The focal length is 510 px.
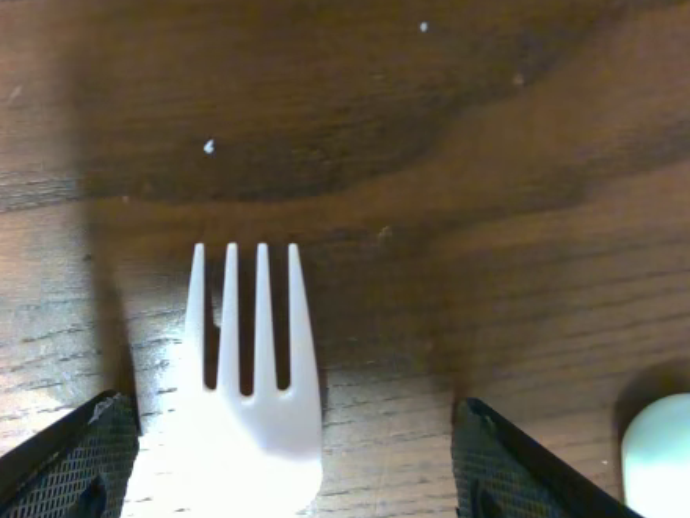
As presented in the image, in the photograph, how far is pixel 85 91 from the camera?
0.073m

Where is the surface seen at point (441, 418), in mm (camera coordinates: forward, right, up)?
(102, 18, -31)

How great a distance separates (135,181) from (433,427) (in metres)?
0.072

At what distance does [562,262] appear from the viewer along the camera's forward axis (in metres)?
0.093

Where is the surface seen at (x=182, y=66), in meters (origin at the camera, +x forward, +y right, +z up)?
(0.074, -0.025, 0.029)

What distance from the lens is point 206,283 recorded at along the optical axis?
8.6 centimetres

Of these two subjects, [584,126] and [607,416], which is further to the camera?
[607,416]

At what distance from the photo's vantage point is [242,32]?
73 millimetres

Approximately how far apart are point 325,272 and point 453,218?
2.3 centimetres

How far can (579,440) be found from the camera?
0.108 metres

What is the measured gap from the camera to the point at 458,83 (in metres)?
0.080

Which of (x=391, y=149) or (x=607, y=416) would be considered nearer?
(x=391, y=149)

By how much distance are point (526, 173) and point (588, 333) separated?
0.111 feet

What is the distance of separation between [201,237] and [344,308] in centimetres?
2.8

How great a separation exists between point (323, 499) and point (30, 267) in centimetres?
7.3

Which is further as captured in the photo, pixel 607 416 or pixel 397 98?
pixel 607 416

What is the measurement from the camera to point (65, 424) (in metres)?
0.076

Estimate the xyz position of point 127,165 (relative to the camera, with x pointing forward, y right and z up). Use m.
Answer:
(0.078, -0.035, 0.015)

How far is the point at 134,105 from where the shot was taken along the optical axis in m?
0.075

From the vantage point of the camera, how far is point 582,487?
67 mm

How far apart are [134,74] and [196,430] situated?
0.063 m
